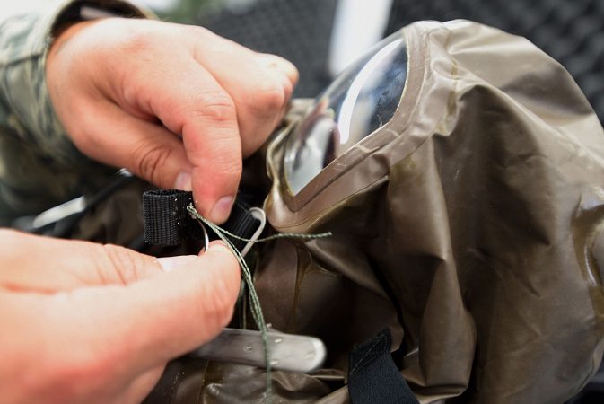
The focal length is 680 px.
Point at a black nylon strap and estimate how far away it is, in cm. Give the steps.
Position in the image: (184, 225)
Opposite edges: (143, 215), (258, 227)
Span in pixels = sqrt((258 - 143)^2 + (227 - 215)^2) = 116 px
Real span: about 5.3 cm
Depth = focal length * real span / span in pixels = 680 * 5.3 / 116 = 31.1 cm
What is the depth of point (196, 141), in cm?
32.1
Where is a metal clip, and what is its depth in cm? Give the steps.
Position in the image: (254, 350)
Opposite edges: (191, 352), (326, 354)
Span in pixels = sqrt((326 - 191)^2 + (354 - 352)^2) = 135 px
Real span: about 5.7 cm
Depth = focal length * real span / span in pixels = 680 * 5.7 / 135 = 28.7 cm
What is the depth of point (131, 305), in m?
0.22
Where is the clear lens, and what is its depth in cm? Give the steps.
Position in the image: (347, 110)
Opposite edges: (288, 182), (405, 42)
Span in pixels = sqrt((405 - 288)^2 + (182 - 42)^2) = 182 px
Real span: about 8.9 cm
Depth = focal length * real span / span in pixels = 680 * 8.9 / 182 = 33.3 cm
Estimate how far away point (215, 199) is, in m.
0.32
